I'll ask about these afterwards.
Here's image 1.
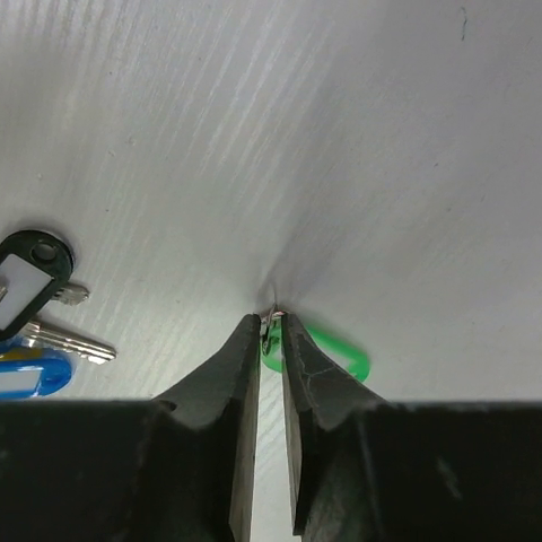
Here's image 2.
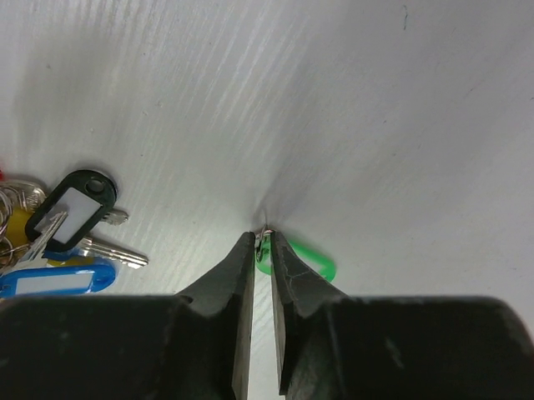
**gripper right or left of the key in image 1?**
right

